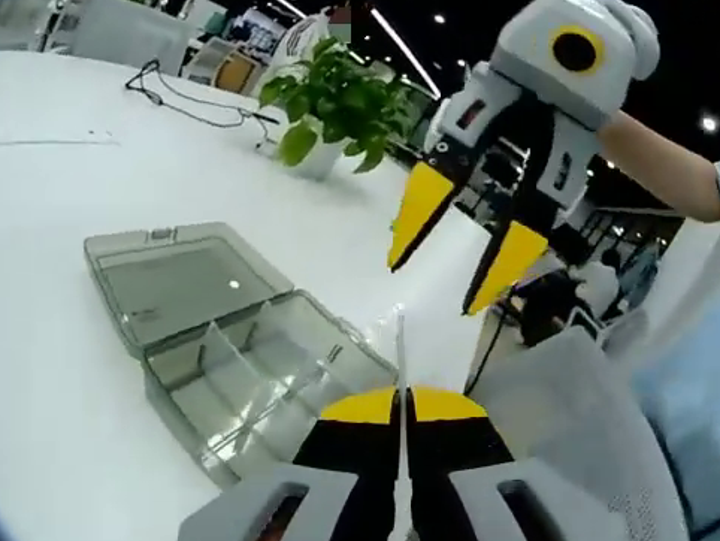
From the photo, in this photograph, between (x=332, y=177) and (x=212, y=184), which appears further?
(x=332, y=177)

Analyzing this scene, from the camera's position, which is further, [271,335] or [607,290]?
[607,290]

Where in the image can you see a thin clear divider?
(398, 339)

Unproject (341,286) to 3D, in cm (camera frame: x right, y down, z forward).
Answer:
(-2.4, 2.0, 40.8)

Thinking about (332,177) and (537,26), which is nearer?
(537,26)

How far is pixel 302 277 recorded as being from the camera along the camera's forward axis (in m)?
0.376

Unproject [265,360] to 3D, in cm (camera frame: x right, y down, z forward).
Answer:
(-7.9, 7.5, 24.5)

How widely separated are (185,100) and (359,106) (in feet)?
1.601

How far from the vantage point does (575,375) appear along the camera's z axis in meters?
0.256

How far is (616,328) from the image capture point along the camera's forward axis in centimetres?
184.3

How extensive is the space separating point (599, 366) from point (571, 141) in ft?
0.782

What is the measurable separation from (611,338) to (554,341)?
2.288 m

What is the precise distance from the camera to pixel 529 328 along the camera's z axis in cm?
244.9

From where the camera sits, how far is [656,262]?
181.7cm

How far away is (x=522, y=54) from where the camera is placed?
0.117 meters

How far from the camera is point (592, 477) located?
158 mm

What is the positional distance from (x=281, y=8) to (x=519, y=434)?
5822 mm

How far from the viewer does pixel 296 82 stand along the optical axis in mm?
572
